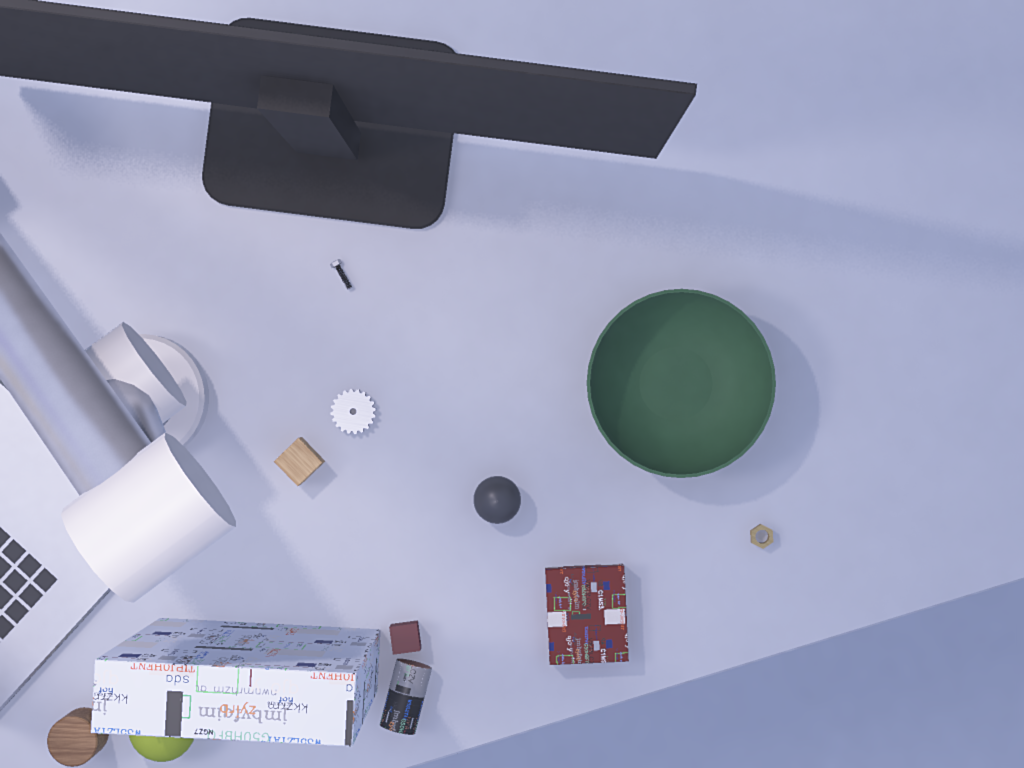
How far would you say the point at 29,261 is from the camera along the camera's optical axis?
173.7 centimetres

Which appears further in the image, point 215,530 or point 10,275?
point 10,275

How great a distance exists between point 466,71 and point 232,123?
0.456 metres

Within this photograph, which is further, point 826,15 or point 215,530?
point 826,15

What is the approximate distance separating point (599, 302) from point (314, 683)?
467mm

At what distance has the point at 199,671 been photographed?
4.800 feet

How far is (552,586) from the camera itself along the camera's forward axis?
1.710 metres

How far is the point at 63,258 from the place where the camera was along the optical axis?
68.40 inches

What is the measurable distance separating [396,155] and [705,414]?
0.363 m

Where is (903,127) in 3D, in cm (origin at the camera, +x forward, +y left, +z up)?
(173.8, -35.4, 23.2)

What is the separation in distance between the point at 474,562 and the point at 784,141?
0.472m

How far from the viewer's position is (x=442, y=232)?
5.700 ft

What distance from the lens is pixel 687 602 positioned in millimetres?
1736

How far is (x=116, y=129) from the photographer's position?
173.8 centimetres

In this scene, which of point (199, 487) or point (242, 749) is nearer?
point (199, 487)

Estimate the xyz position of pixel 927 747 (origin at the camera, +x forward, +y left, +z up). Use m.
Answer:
(2.395, -0.518, -0.453)

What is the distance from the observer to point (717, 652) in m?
1.736
